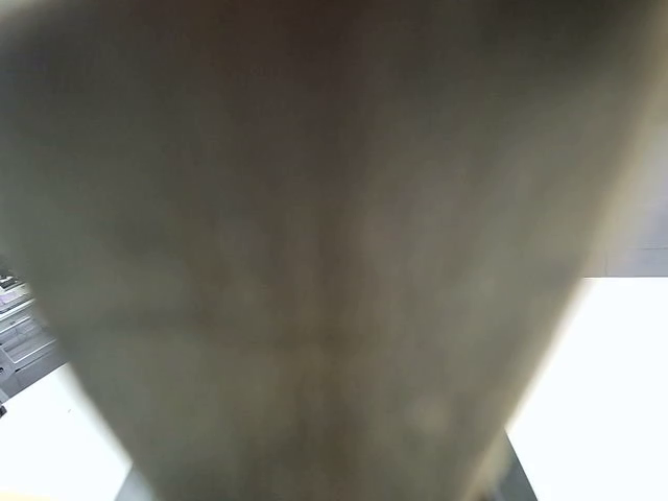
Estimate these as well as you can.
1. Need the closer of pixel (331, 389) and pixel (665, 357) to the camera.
pixel (331, 389)
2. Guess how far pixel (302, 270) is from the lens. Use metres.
0.039
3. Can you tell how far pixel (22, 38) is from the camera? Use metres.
0.033
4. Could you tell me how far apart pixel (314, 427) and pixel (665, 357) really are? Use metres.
0.360
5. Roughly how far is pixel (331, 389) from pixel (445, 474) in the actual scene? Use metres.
0.023
